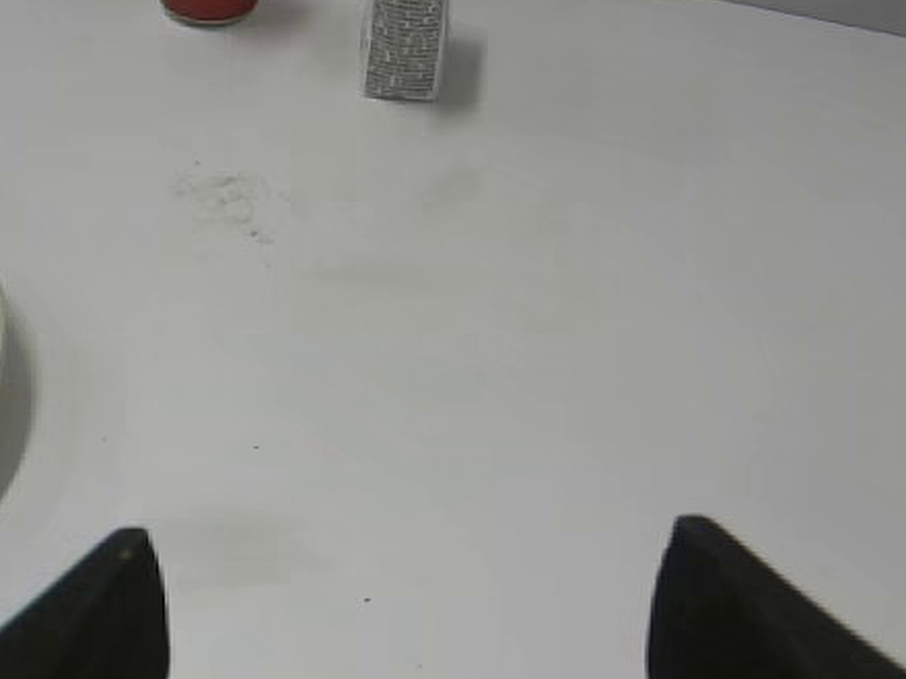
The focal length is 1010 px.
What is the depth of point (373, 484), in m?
0.395
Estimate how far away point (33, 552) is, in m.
0.372
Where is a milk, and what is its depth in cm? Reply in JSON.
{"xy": [406, 25], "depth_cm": 51.9}
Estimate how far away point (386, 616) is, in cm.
35.9
